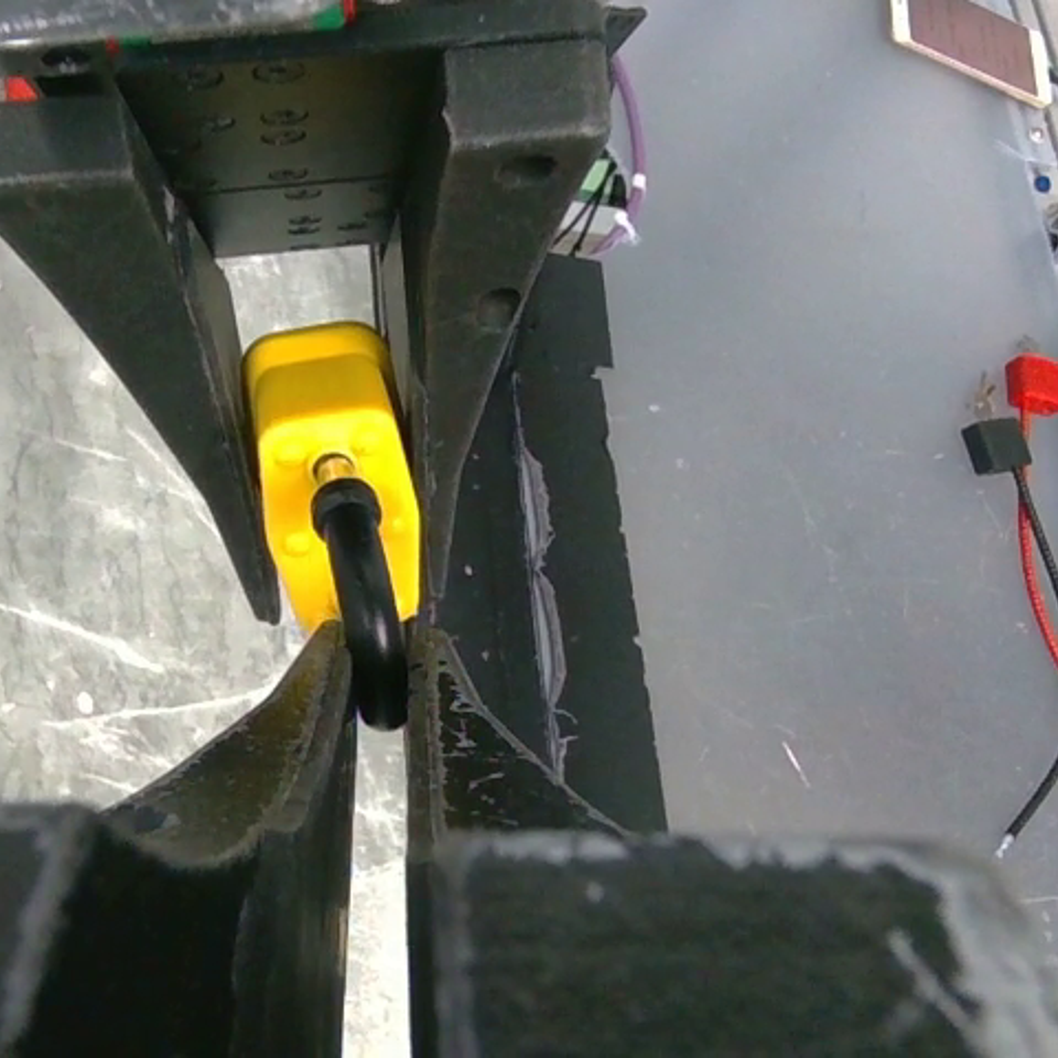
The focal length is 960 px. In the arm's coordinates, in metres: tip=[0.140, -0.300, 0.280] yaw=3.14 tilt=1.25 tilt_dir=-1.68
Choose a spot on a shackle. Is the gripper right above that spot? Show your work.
Shackle: pixel (364, 583)
Spot straight below the gripper: (218, 788)
Error right in the picture ~ -0.007 m, after correcting for the viewing angle (in raw pixels, the point is right of the landing spot)
Error up in the picture ~ 0.007 m
Picture right, in the arm's axes = (cos(yaw), sin(yaw)) = (cos(3.14), sin(3.14)) = (-1.000, 0.002)
Picture up, in the arm's axes = (-sin(yaw), cos(yaw)) = (-0.002, -1.000)
Move = error right * picture right + error up * picture up = -0.007 * (-1.000, 0.002) + 0.007 * (-0.002, -1.000) = (0.007, -0.007) m
New position = tip + move = (0.140, -0.300) + (0.007, -0.007) = (0.147, -0.307) m
Length of the move = sqrt(0.007**2 + (-0.007)**2) = 0.010 m
Lined up (within 0.02 m)? 0.010 < 0.02, so yes
